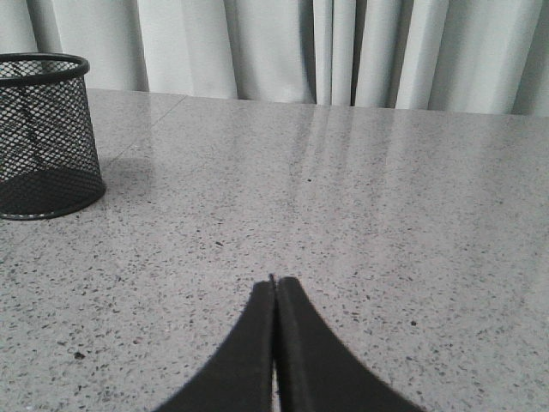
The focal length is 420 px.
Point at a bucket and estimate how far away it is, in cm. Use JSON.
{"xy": [44, 136], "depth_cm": 27.0}
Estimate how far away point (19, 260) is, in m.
0.249
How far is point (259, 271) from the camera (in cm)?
24.8
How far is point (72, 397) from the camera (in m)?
0.171
